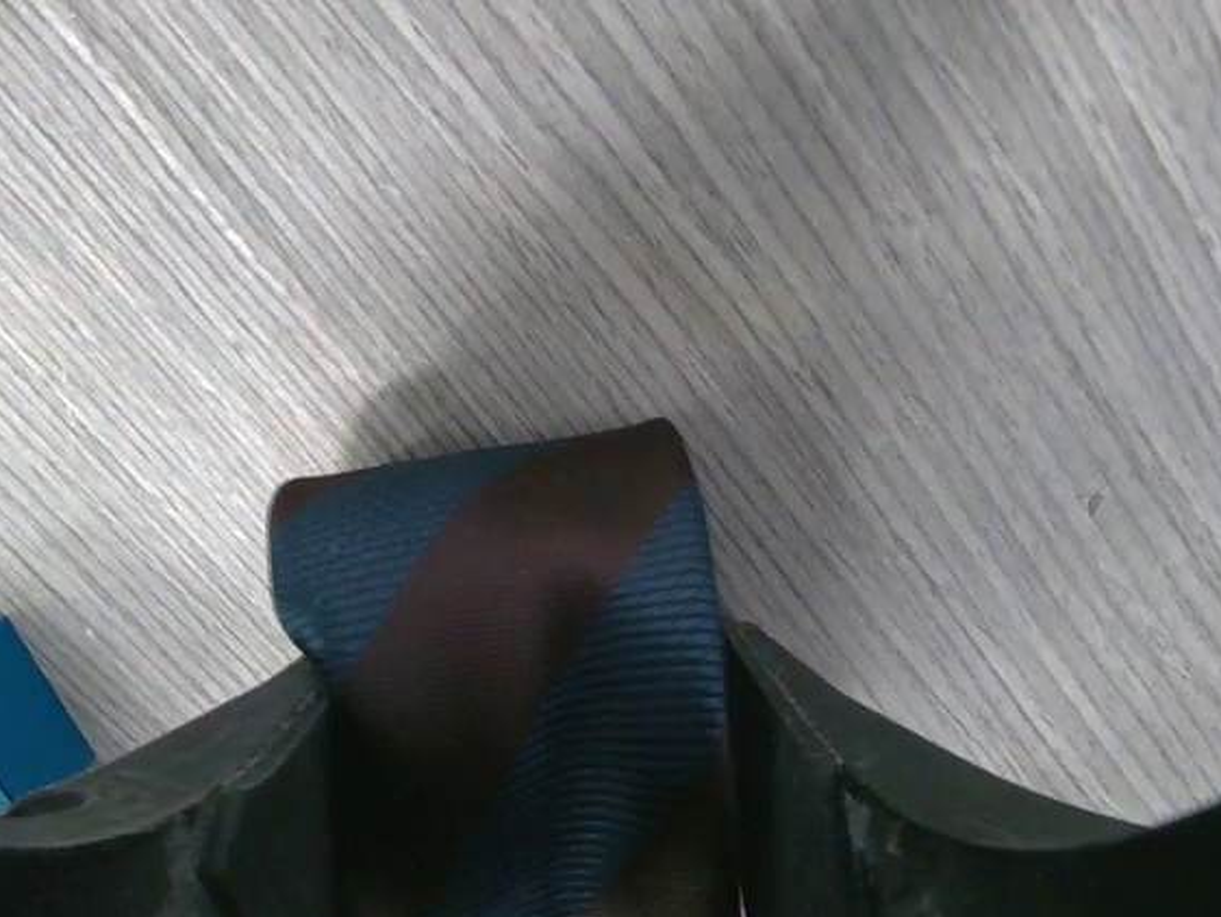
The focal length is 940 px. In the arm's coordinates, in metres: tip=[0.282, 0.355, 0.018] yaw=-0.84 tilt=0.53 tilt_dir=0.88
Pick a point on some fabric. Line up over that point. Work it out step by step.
Fabric: at (494, 574)
Spot straight below the gripper: (553, 630)
Gap right in the image ≈ -0.003 m
Gap up in the image ≈ 0.025 m
Image right, in the arm's axes = (cos(yaw), sin(yaw)) = (cos(-0.84), sin(-0.84)) = (0.667, -0.745)
Image up, in the arm's axes = (-sin(yaw), cos(yaw)) = (0.745, 0.667)
Move = gap right * image right + gap up * image up = -0.003 * (0.667, -0.745) + 0.025 * (0.745, 0.667) = (0.017, 0.019) m
Target = tip + move = (0.282, 0.355) + (0.017, 0.019) = (0.299, 0.374) m
Distance to move = sqrt(0.017^2 + 0.019^2) = 0.025 m
Lined up before the move (within 0.02 m)? 0.025 >= 0.02, so no
